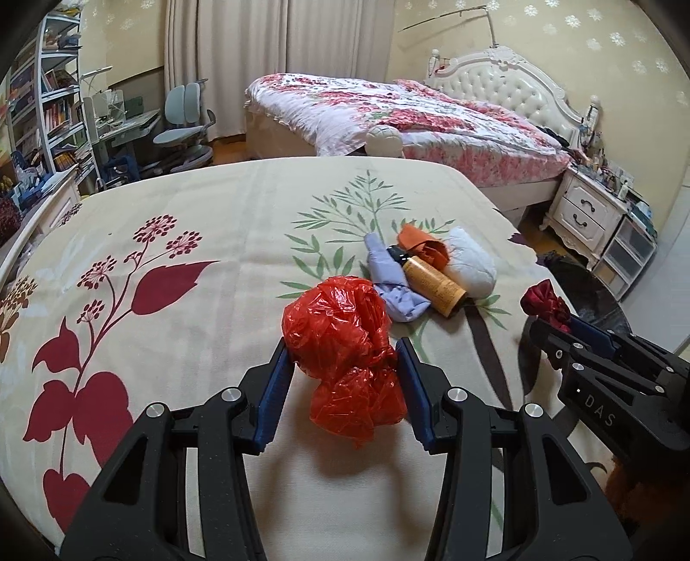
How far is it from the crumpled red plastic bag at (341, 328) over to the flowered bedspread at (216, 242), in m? Around 0.178 m.
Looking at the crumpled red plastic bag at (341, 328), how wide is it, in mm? Around 37 mm.
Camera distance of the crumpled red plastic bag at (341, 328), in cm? Around 10.0 cm.
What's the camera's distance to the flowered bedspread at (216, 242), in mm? Around 223 mm.
